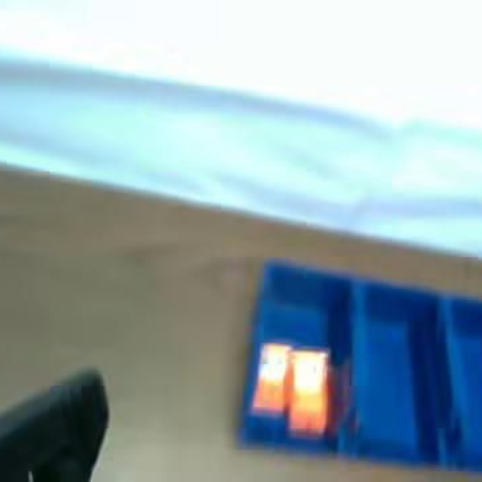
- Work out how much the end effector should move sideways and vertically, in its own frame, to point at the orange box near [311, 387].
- 0.002 m left, 0.236 m down
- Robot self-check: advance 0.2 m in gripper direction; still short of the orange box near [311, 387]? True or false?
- true
